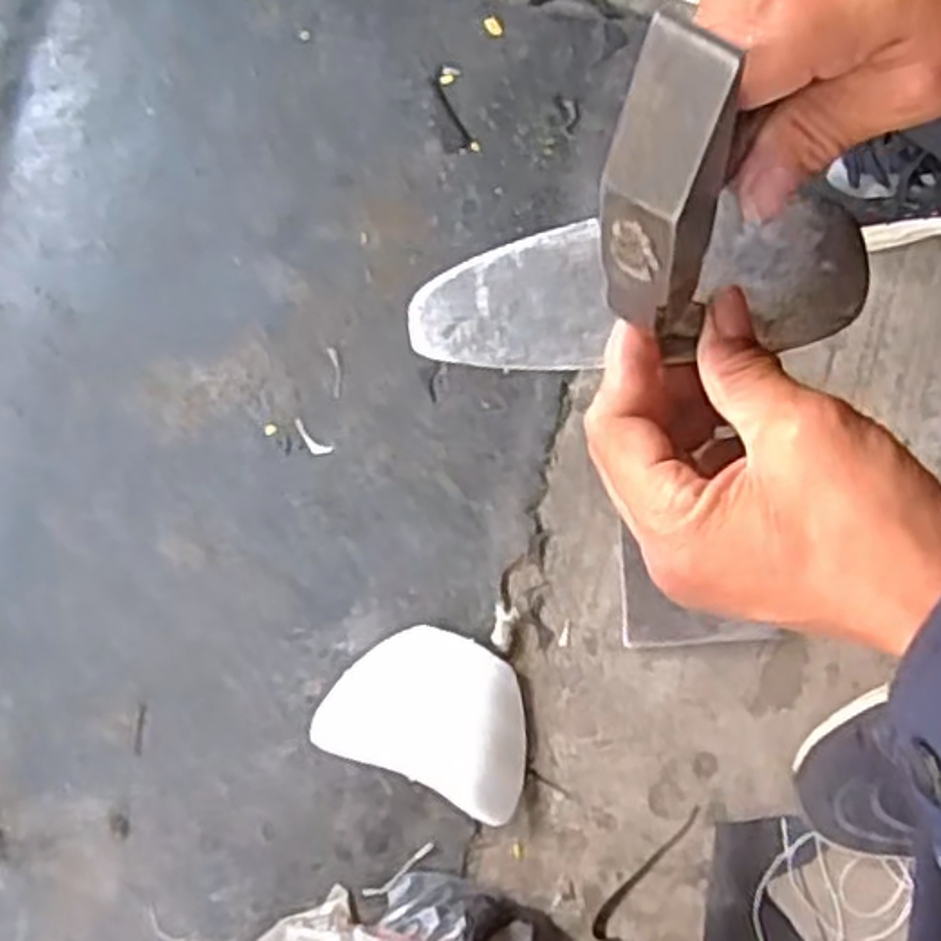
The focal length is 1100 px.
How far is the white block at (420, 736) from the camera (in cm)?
66.2
